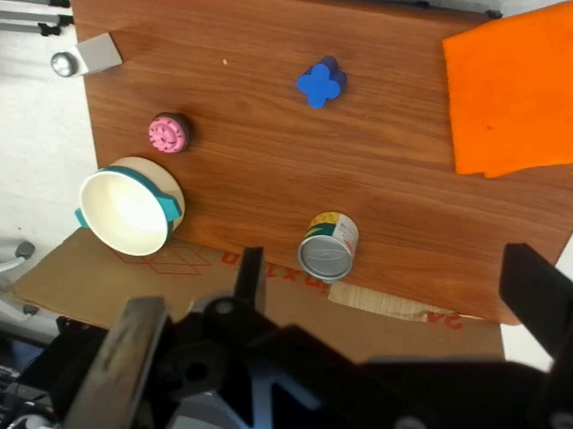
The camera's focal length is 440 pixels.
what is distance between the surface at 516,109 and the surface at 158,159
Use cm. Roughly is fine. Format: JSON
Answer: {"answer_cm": 42}
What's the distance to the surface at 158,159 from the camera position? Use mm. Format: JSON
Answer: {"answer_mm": 580}
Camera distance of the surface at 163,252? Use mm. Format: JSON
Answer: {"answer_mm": 619}
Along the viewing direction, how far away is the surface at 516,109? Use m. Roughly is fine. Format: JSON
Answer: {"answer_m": 0.40}
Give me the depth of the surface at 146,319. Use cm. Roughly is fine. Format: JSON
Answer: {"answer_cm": 11}
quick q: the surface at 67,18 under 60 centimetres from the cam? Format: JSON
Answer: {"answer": false}
